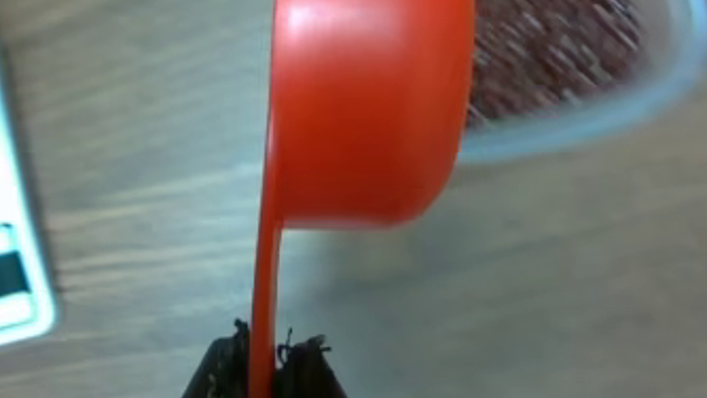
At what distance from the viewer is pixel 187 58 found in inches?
14.52

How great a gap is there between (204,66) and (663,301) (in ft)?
0.899

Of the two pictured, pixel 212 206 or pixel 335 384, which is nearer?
pixel 335 384

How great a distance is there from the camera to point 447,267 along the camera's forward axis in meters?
0.379

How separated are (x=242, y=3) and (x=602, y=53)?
187 millimetres

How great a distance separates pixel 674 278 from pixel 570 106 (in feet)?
0.375

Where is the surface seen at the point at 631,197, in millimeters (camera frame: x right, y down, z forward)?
(146, -2, 381)

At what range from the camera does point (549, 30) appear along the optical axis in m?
0.337

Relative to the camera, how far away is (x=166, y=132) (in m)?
0.370

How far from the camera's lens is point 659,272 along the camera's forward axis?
384 mm

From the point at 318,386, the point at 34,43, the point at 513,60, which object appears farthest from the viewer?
the point at 34,43

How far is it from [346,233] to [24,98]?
19.5 centimetres

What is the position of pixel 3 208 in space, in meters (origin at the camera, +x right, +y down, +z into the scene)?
(-0.184, 0.006, 0.347)

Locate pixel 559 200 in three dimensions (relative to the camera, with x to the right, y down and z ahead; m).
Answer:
(0.108, -0.001, 0.380)

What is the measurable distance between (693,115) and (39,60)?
358 millimetres

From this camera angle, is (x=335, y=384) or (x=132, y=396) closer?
(x=335, y=384)

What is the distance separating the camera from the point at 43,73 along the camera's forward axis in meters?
0.366

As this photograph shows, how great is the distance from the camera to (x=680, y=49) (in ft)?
1.011

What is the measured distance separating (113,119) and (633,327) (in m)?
0.300

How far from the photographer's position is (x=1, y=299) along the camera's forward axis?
0.353 metres

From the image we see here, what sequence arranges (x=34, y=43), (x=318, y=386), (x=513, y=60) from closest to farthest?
(x=318, y=386), (x=513, y=60), (x=34, y=43)

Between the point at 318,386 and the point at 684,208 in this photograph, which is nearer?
the point at 318,386

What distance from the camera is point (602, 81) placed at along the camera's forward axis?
34.0 centimetres
